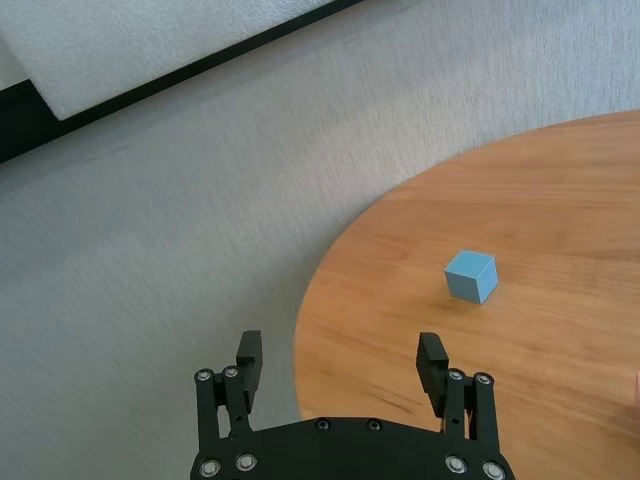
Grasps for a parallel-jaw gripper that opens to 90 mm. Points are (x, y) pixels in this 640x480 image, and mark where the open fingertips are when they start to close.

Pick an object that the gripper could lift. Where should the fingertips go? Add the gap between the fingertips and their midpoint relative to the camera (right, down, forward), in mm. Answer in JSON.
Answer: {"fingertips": [[455, 310], [497, 262]], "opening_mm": 68, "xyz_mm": [142, 36, 341]}

